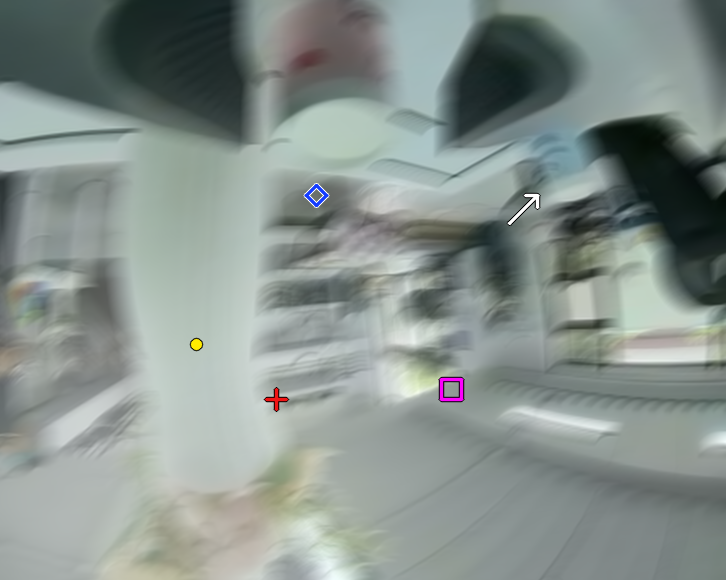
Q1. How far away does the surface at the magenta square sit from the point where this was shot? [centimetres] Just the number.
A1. 405

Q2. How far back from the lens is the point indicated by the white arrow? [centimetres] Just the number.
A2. 70

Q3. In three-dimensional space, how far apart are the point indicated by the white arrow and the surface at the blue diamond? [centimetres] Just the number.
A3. 176

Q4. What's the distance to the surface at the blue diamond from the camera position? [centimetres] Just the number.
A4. 205

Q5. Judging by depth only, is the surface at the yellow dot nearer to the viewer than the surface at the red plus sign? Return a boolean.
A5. true

